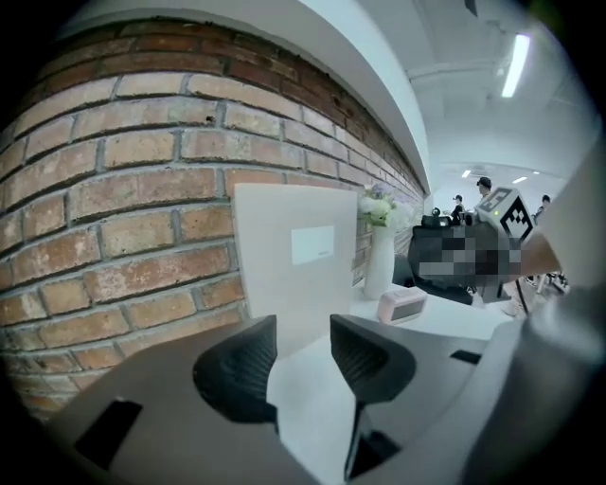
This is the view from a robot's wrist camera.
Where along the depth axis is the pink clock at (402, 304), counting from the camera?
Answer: Depth: 30.0 cm.
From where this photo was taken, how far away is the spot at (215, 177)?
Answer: The depth is 19.0 cm.
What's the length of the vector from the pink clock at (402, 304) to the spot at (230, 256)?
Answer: That's roughly 40.1 cm.
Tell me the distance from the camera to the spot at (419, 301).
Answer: I'd estimate 30.5 cm.
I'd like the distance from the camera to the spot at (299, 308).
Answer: Estimated at 24.8 cm.
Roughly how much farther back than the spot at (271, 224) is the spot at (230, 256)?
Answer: The spot at (230, 256) sits 3.2 cm further back.
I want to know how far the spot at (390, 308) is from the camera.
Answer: About 30.3 cm from the camera.
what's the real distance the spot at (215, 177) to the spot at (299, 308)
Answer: 26.3 cm
